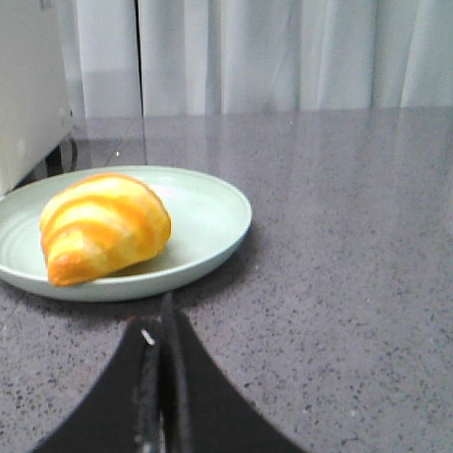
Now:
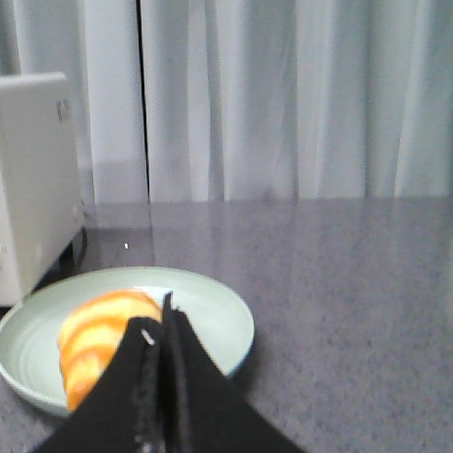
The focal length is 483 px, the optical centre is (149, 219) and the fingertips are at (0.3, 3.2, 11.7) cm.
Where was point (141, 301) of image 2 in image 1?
[131, 181]
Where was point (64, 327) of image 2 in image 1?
[47, 209]
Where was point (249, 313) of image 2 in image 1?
[246, 202]
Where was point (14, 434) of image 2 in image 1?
out of view
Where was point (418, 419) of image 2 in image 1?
[424, 296]
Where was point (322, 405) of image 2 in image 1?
[323, 285]
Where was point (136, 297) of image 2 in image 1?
[125, 178]
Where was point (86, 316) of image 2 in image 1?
[71, 196]
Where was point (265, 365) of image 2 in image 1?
[263, 251]
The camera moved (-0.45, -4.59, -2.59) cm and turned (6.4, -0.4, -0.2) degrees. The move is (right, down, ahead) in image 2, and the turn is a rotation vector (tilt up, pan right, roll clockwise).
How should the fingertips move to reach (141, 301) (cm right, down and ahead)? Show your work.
Same point in image 1: (131, 181)
Lens distortion: small
With the camera's turn undone = (131, 181) rotated by (-6.4, 0.4, 0.2) degrees = (134, 235)
Parallax in y = 235 − 301 = -66 px
Pixels from centre = 235 − 219 = 16 px
Depth = (focal length × move down − pixels from centre × move ahead) / parallax = (483 × (-4.59) − 16 × (-2.59)) / (-66) = (-2216.97 − (-41.44)) / (-66) = -2175.53 / (-66) = 33.0 cm
Right of the camera = (x − centre x) × depth / focal length = (141 − 149) × 33.0 / 483 = -0.5 cm
Down from the camera = (y − centre y) × depth / focal length = (301 − 219) × 33.0 / 483 = 5.6 cm
From the fingertips = (right, down, depth) − fingertips = (-0.5, 5.6, 33.0) − (0.3, 3.2, 11.7) = (-0.8, 2.4, 21.3) cm
Between the fingers? no
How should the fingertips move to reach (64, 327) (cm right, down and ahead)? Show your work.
Same point in image 1: (47, 209)
Lens distortion: small
With the camera's turn undone = (47, 209) rotated by (-6.4, 0.4, 0.2) degrees = (50, 263)
Parallax in y = 263 − 327 = -64 px
Pixels from centre = 263 − 219 = 44 px
Depth = (focal length × move down − pixels from centre × move ahead) / parallax = (483 × (-4.59) − 44 × (-2.59)) / (-64) = (-2216.97 − (-113.96)) / (-64) = -2103.01 / (-64) = 32.9 cm
Right of the camera = (x − centre x) × depth / focal length = (64 − 149) × 32.9 / 483 = -5.8 cm
Down from the camera = (y − centre y) × depth / focal length = (327 − 219) × 32.9 / 483 = 7.4 cm
From the fingertips = (right, down, depth) − fingertips = (-5.8, 7.4, 32.9) − (0.3, 3.2, 11.7) = (-6.1, 4.2, 21.2) cm
Between the fingers? no
